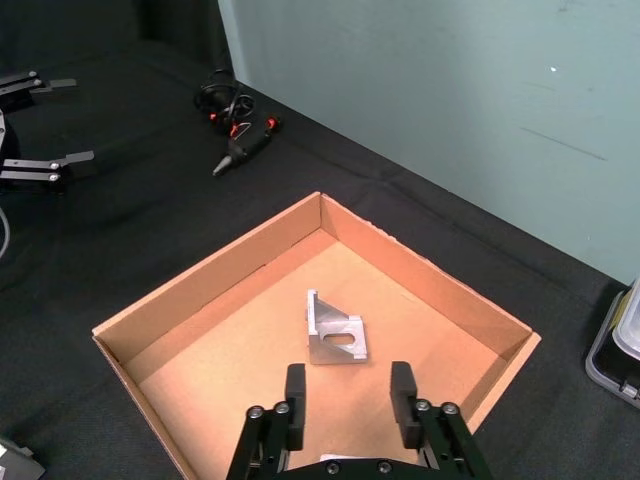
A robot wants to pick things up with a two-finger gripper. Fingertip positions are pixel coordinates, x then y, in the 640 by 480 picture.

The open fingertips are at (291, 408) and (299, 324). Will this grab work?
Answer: No

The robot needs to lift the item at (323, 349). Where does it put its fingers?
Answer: [[324, 373], [330, 300]]

